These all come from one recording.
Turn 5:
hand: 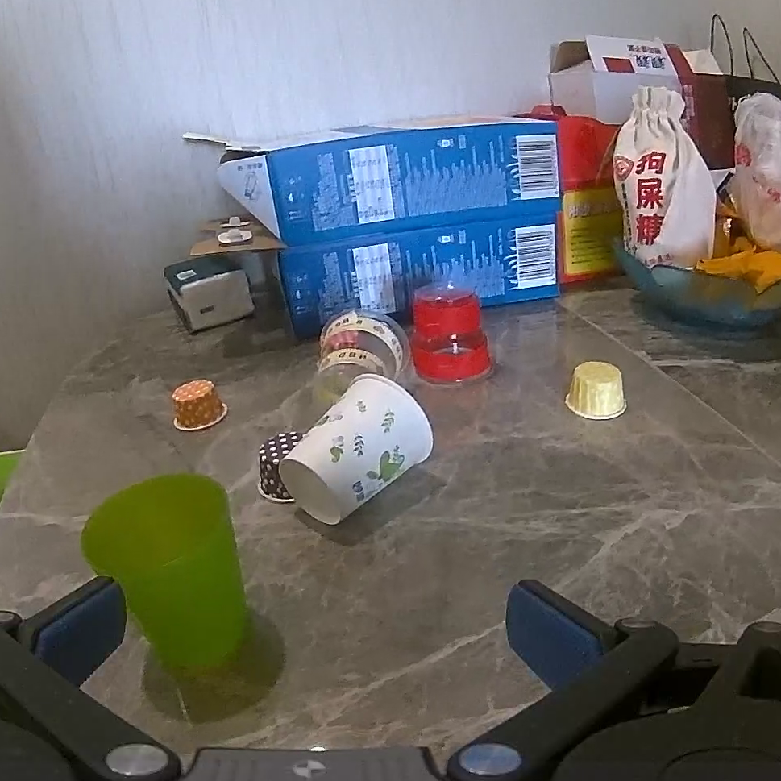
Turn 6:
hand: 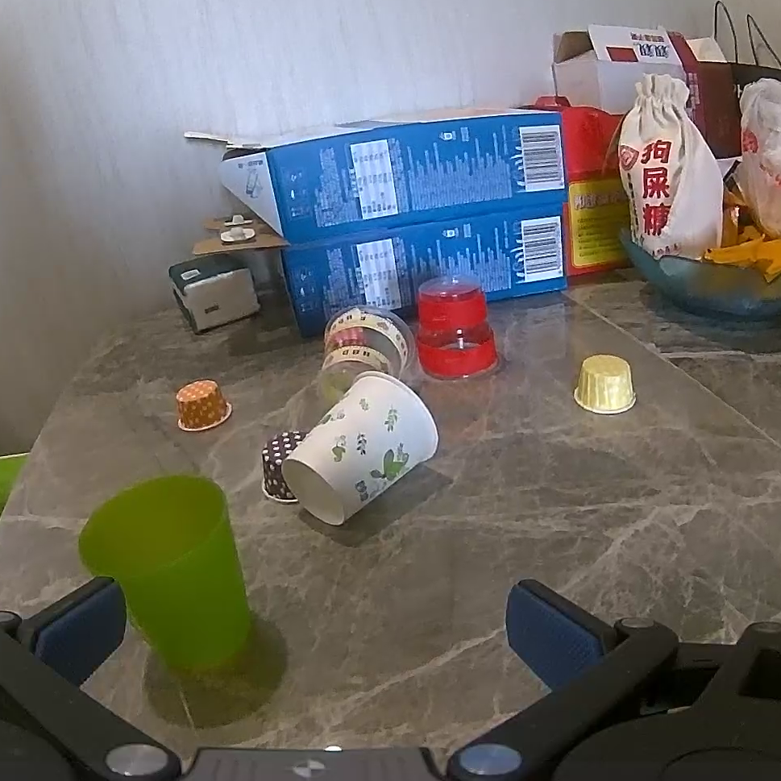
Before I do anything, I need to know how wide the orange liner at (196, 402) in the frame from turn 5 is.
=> 1.8 inches.
